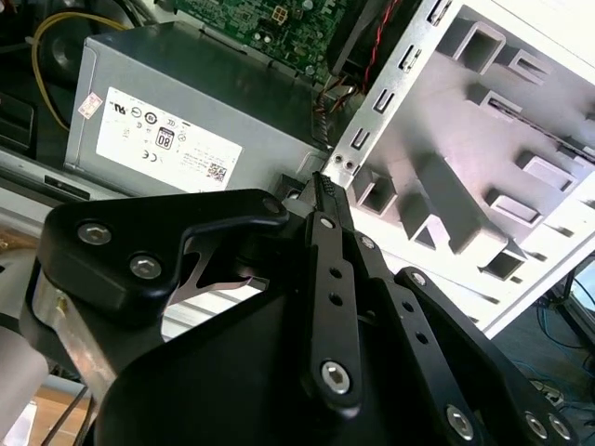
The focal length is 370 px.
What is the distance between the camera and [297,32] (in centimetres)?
30.4

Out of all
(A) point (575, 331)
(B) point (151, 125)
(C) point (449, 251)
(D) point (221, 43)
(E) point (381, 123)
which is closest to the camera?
(E) point (381, 123)

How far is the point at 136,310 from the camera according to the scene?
0.235 feet

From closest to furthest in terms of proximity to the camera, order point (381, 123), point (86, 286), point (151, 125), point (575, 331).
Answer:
point (86, 286), point (381, 123), point (151, 125), point (575, 331)

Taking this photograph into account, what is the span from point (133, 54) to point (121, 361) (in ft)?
0.58

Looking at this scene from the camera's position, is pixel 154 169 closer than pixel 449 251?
Yes

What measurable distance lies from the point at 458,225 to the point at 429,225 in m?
0.14

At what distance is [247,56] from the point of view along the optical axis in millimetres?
321

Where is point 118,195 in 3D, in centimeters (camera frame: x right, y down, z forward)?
(-10.8, -1.5, 22.2)

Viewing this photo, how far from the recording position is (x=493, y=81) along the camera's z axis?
1.071 ft

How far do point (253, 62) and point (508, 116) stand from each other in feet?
0.77

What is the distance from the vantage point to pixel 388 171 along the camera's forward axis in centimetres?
37.8

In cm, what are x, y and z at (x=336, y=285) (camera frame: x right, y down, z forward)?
(1.0, 1.6, 9.1)

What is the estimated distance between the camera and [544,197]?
38.4 centimetres

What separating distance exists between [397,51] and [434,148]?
0.709 ft

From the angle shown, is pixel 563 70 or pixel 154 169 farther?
pixel 563 70

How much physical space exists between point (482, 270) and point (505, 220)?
0.06 meters

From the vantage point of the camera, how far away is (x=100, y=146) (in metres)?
0.21

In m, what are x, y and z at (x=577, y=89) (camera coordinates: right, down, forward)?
(0.253, -0.117, 0.327)

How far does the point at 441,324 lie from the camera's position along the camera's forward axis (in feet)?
0.35

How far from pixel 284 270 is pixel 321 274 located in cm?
2.6

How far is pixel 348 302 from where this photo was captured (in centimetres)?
8.7

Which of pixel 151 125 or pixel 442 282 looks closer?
pixel 151 125
